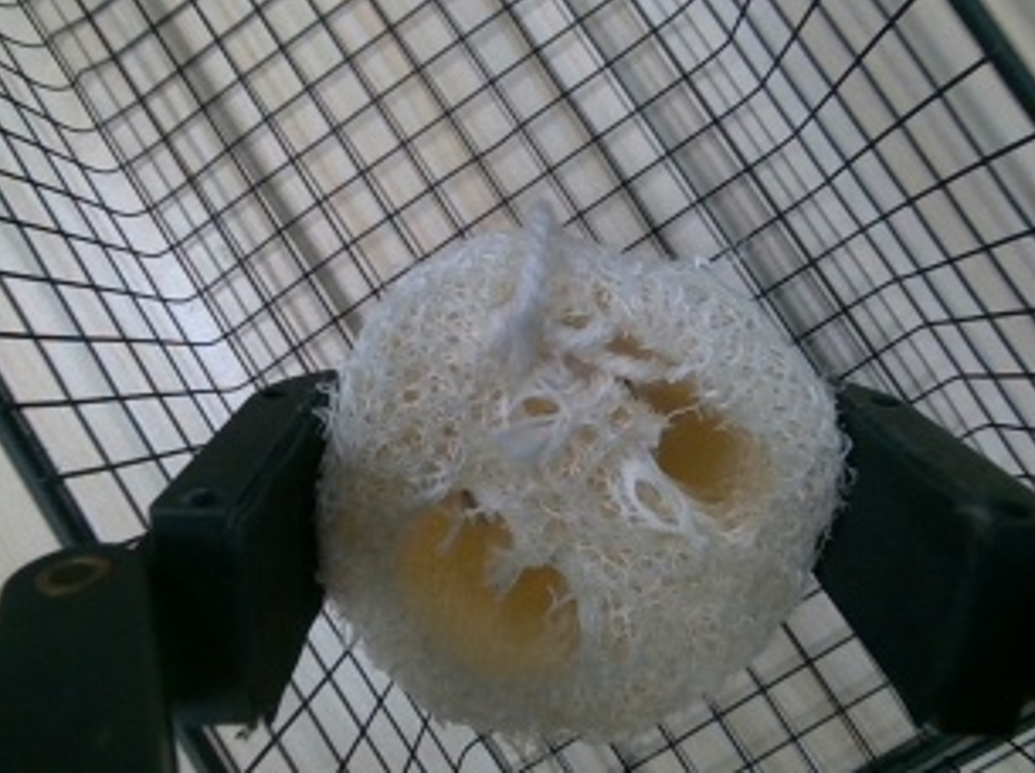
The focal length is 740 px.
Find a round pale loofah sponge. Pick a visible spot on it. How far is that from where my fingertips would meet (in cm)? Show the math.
Where the fingertips would meet: at (551, 422), depth ≈ 11.2 cm
Round pale loofah sponge: at (588, 445), depth ≈ 7.0 cm
Ahead = object depth − fingertip depth = 7.0 − 11.2 = -4.2 cm
Right of the fingertips ≈ 0.0 cm
Down from the fingertips ≈ -0.1 cm
Straight-line distance = √(ahead² + right² + down²) = √((-4.2)² + 0.0² + (-0.1)²) = 4.2 cm
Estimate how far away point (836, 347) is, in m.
0.170
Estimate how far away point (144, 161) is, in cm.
18.9
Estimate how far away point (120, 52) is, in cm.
18.9
